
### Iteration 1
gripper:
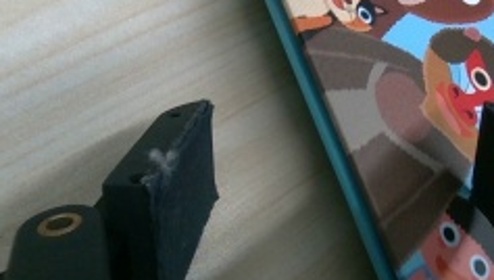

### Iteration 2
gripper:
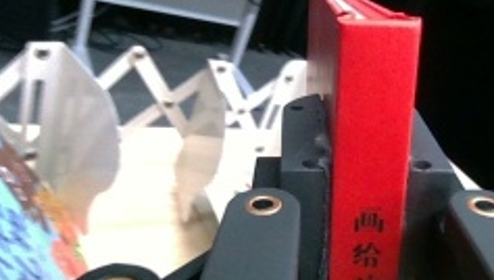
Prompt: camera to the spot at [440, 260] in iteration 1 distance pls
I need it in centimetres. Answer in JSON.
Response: {"answer_cm": 8.8}

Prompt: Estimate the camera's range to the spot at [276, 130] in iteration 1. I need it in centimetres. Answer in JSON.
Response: {"answer_cm": 12.6}

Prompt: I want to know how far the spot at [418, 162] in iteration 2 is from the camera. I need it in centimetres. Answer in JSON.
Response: {"answer_cm": 7.9}

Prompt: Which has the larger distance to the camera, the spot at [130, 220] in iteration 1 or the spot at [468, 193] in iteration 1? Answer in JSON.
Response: {"answer": "spot at [468, 193] in iteration 1"}

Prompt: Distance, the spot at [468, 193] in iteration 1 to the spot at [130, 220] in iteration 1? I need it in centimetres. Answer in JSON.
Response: {"answer_cm": 7.1}

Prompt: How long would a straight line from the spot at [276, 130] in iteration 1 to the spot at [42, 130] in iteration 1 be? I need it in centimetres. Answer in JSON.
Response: {"answer_cm": 5.7}

